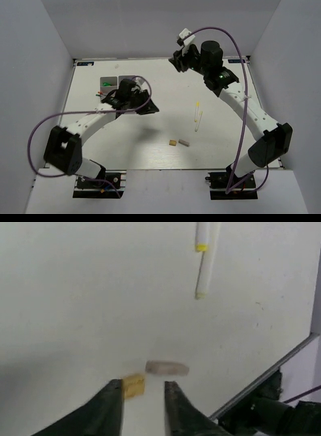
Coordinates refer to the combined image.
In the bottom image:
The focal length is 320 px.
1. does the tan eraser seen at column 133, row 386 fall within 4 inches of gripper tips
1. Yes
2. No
2. No
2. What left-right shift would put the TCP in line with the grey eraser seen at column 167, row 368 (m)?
right: 0.020 meters
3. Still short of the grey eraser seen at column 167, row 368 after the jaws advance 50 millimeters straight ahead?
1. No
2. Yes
2. Yes
